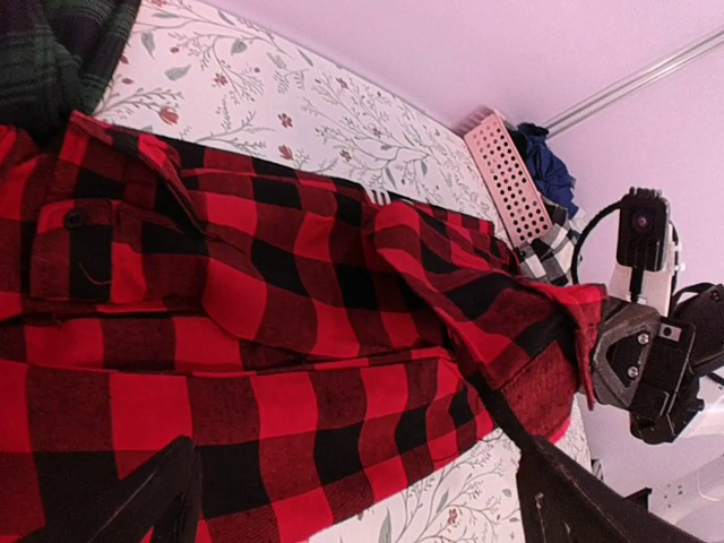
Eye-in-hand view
- hmm, the red-and-black checked flannel shirt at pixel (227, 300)... left of my hand or right?
- Left.
- Ignoring left-right and up-down, how far ahead of the fingers along the gripper's pointing direction is the red-and-black checked flannel shirt, in centimeters?
- 10.8 cm.
